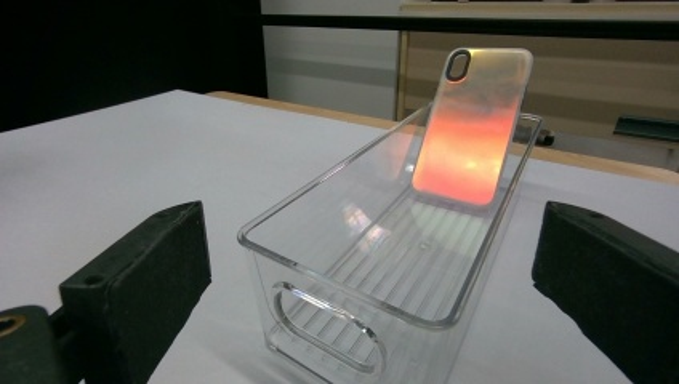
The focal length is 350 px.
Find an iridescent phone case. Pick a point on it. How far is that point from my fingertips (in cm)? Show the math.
Where the fingertips would meet: at (365, 211), depth ≈ 11.2 cm
Iridescent phone case: at (471, 120), depth ≈ 30.4 cm
Ahead = object depth - fingertip depth = 30.4 - 11.2 = 19.2 cm
Right of the fingertips ≈ 10.8 cm
Down from the fingertips ≈ -6.8 cm
Distance = sqrt(ahead^2 + right^2 + down^2) = sqrt(19.2^2 + 10.8^2 + (-6.8)^2) = 23.1 cm
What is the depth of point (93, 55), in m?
1.191
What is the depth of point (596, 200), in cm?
30.8
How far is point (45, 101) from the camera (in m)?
1.106
